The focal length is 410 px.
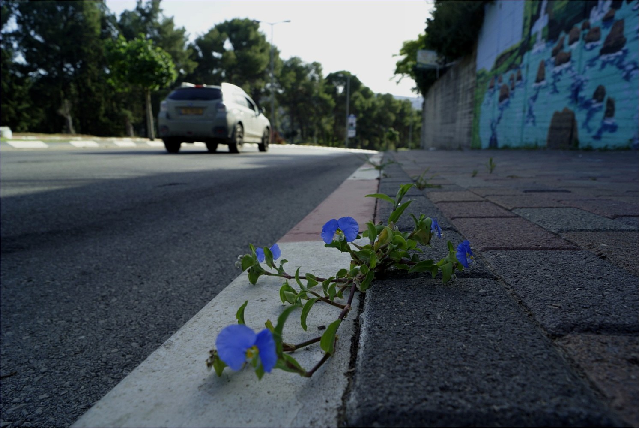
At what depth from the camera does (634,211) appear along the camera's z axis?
5.94ft

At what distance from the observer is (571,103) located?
837cm

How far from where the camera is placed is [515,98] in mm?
11141

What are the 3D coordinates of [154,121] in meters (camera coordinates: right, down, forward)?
(-16.30, -9.14, 40.81)

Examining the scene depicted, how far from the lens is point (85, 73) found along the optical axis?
107 feet

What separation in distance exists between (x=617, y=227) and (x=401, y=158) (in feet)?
21.4

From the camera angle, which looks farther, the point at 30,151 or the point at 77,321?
the point at 30,151

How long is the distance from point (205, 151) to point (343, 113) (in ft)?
172

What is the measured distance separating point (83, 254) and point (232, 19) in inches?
1798

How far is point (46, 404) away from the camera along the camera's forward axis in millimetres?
953

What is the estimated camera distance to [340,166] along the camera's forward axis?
7.38m

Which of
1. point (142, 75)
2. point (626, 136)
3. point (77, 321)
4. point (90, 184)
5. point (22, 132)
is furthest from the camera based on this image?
point (22, 132)

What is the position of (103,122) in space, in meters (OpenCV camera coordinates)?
(-18.04, -7.62, 34.34)

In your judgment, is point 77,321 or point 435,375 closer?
point 435,375

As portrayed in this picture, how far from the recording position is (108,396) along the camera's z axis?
690 mm

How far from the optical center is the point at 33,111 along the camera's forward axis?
3078cm

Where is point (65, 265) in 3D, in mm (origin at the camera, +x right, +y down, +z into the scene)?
(-1159, 233, 1879)

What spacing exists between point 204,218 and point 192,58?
42.0 m

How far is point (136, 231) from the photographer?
97.3 inches

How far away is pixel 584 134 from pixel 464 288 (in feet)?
28.6

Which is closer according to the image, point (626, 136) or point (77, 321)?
point (77, 321)

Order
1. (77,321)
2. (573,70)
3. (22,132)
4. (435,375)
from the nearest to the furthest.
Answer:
(435,375)
(77,321)
(573,70)
(22,132)

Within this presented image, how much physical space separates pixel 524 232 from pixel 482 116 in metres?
13.7
